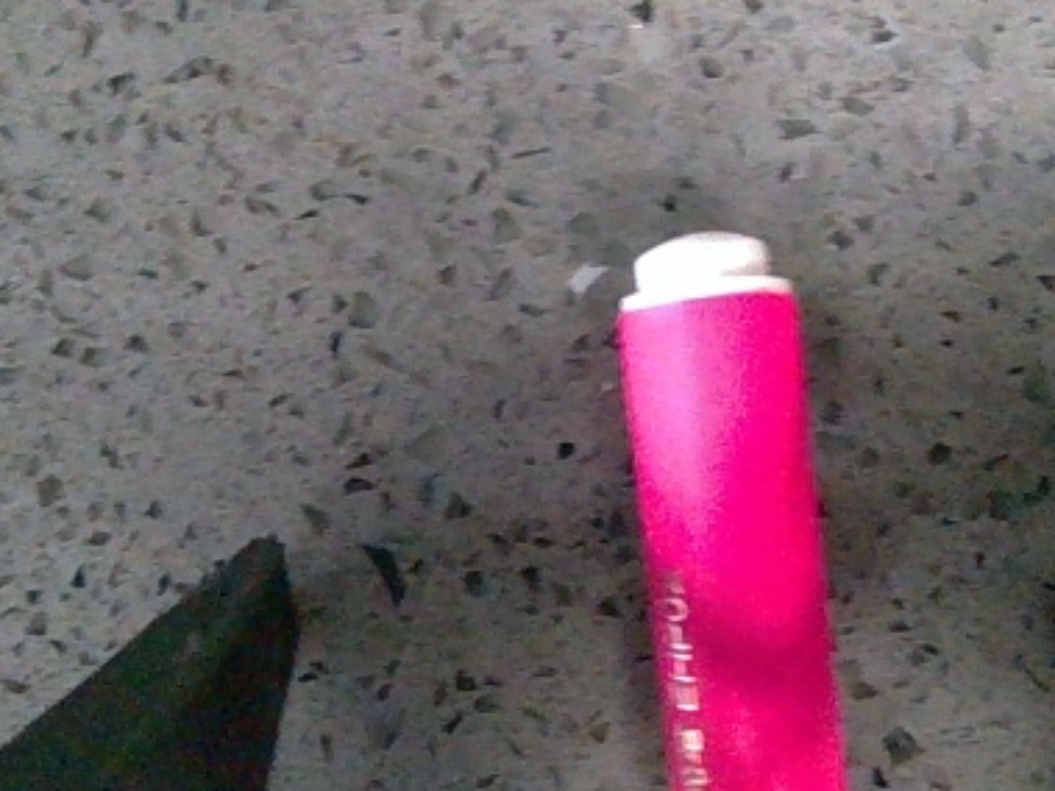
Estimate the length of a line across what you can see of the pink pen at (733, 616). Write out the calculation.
Physical size ≈ 1.3 cm
Edges: (653, 625), (824, 606)
Apparent size = √((824 - 653)² + (625 - 606)²) = 172 px
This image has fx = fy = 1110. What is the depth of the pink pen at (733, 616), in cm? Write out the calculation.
Distance = focal length × physical size / apparent size = 1110 × 1.3 / 172 = 8.4 cm
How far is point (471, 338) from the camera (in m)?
0.099
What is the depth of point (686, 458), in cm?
8.4
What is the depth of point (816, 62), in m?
0.099
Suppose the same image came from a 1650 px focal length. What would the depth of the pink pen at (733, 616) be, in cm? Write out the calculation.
Distance = focal length × physical size / apparent size = 1650 × 1.3 / 172 = 12.5 cm
